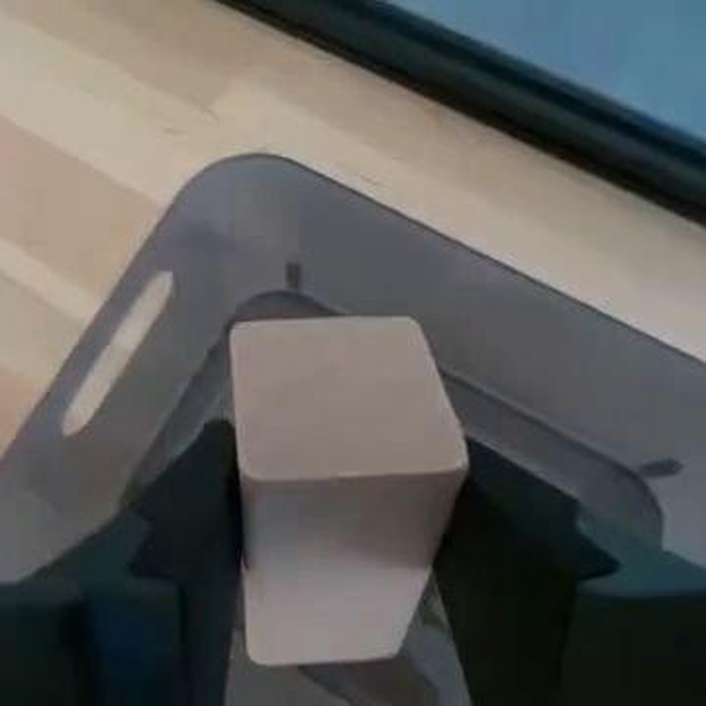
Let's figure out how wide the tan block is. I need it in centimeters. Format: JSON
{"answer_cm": 3}
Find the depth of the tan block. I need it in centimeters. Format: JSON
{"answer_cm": 8}
